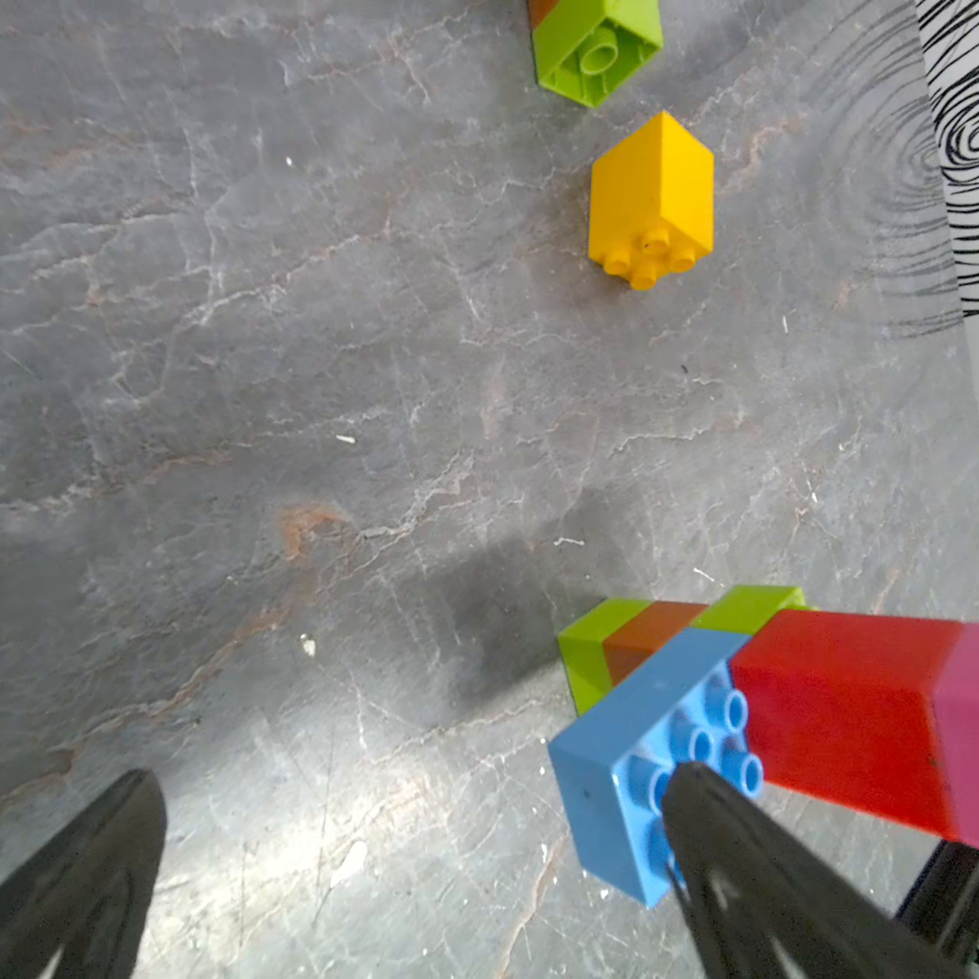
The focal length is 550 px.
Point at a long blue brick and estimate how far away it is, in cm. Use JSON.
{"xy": [672, 715], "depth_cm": 12.9}
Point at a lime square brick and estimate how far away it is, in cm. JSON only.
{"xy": [580, 640], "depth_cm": 18.3}
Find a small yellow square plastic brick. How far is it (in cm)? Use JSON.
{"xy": [651, 198], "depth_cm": 19.2}
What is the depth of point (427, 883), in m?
0.155
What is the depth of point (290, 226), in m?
0.149
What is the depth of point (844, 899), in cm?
6.3
